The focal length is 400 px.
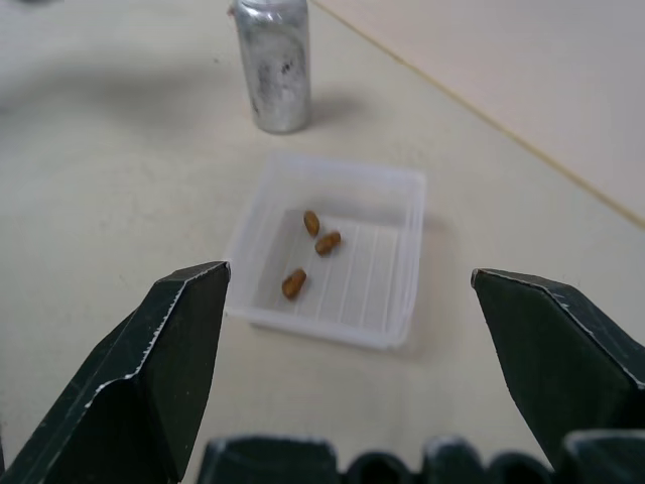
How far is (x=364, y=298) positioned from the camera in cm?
24.8

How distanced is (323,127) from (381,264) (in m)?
0.146

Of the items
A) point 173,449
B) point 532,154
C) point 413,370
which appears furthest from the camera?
point 532,154

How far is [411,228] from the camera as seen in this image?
274 mm

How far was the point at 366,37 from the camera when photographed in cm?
43.2

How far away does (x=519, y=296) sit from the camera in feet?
0.271

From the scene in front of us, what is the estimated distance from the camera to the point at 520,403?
8.3 cm

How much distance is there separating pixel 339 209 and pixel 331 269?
1.99 inches

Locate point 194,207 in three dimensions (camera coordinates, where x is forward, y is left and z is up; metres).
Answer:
(0.297, 0.092, 0.025)

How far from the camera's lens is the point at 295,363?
22.5cm

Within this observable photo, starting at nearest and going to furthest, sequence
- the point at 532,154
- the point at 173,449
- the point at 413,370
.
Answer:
the point at 173,449 < the point at 413,370 < the point at 532,154

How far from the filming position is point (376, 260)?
264mm

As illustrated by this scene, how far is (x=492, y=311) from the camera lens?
9.5 centimetres

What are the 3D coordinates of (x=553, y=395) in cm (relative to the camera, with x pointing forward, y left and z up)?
(7.2, -4.3, -2.8)

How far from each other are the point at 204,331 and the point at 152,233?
22.3 cm

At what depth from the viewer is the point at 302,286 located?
0.255 metres

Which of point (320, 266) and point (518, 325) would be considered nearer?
point (518, 325)

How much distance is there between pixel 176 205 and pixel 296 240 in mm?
97

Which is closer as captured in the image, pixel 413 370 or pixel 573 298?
pixel 573 298

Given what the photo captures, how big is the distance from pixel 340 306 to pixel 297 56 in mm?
191

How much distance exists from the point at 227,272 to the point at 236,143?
0.257 metres

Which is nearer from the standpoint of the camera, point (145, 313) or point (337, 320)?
point (145, 313)

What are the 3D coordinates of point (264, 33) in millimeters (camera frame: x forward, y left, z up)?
(280, 37, 146)
